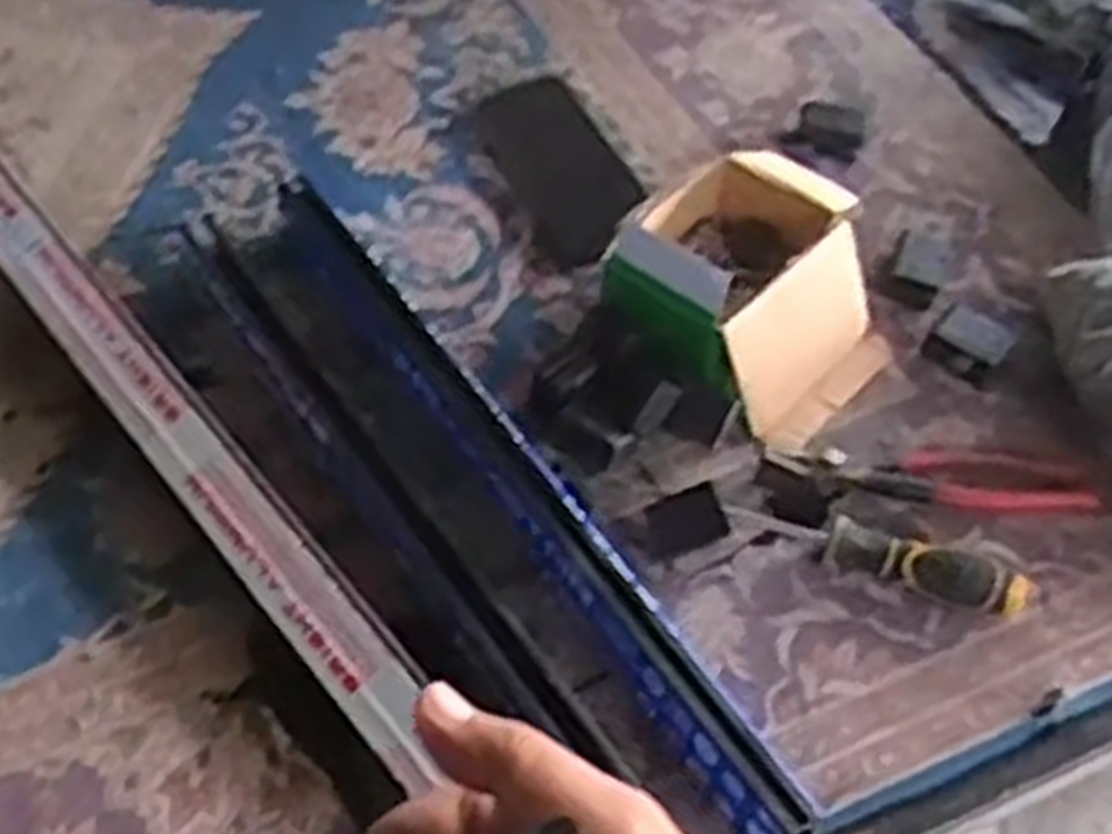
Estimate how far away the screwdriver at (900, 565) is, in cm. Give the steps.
Edge pixels: (727, 520), (1038, 593)
Actual span across the view ≈ 18.1 cm
Span in pixels = sqrt((1038 - 727)^2 + (593 - 520)^2) = 319 px
Focal length ≈ 1400 px
Depth = focal length * actual span / span in pixels = 1400 * 18.1 / 319 = 79.4 cm
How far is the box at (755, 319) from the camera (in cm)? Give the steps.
Edge pixels: (654, 197), (858, 391)
Actual span across the view ≈ 17.3 cm
Span in pixels = sqrt((858 - 654)^2 + (391 - 197)^2) = 282 px
Depth = focal length * actual span / span in pixels = 1400 * 17.3 / 282 = 85.9 cm
